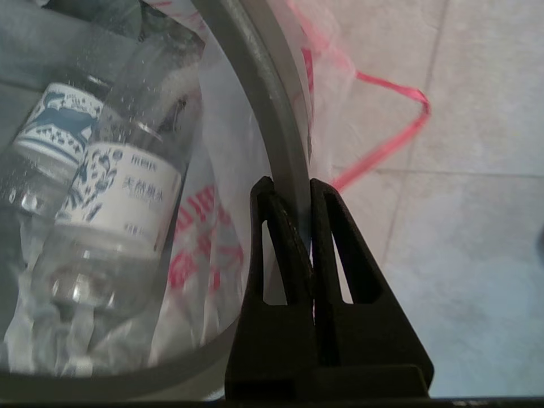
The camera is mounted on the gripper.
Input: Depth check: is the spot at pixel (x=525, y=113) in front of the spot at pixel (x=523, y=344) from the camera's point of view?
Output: Yep.
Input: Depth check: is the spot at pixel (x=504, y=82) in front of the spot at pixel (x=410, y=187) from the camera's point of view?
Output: Yep.
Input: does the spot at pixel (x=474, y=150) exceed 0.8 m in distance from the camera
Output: Nope.
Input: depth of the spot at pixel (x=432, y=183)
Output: Around 0.457 m.
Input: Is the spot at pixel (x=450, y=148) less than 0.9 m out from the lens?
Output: Yep.
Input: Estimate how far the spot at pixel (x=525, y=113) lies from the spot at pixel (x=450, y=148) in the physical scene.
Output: The distance is about 0.089 m.
